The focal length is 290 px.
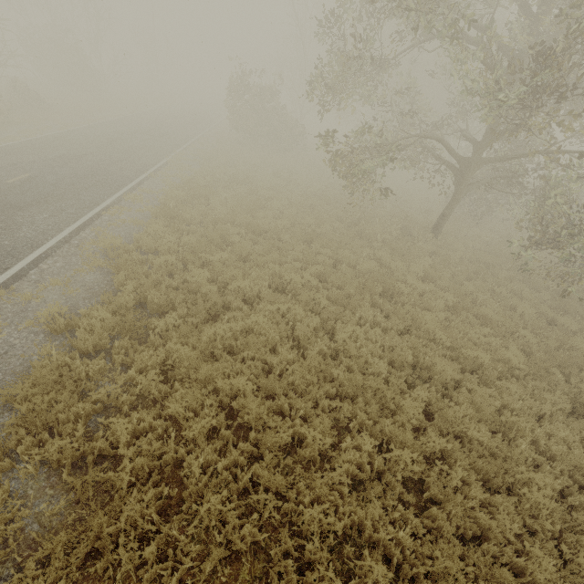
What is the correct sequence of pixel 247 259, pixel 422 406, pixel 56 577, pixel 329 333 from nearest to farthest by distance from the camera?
pixel 56 577
pixel 422 406
pixel 329 333
pixel 247 259

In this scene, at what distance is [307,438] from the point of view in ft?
17.0

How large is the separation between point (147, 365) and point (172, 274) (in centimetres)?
359

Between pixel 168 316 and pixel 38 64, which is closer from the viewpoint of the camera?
pixel 168 316

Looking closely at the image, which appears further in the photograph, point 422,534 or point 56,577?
point 422,534

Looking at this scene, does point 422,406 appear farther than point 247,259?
No

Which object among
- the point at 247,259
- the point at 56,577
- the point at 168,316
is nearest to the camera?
the point at 56,577

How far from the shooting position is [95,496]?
4.25 m

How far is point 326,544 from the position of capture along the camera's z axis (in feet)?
13.7

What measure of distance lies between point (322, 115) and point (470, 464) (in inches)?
533

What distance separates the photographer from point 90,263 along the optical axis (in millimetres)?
8328

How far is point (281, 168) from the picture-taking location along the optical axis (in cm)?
2105

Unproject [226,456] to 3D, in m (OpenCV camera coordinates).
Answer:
(-1.10, 2.77, 4.92)

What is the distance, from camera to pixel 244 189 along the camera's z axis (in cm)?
1514

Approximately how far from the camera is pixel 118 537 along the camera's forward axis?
12.8ft

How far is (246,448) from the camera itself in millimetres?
4938

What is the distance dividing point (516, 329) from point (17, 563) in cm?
1161

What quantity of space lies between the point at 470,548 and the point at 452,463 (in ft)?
3.96

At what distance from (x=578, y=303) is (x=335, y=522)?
13.0 meters

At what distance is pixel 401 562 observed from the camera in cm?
418

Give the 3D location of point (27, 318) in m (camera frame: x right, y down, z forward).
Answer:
(-5.82, 0.59, 6.44)

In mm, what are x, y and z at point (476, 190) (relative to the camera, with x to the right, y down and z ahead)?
(10422, -5738, 16469)
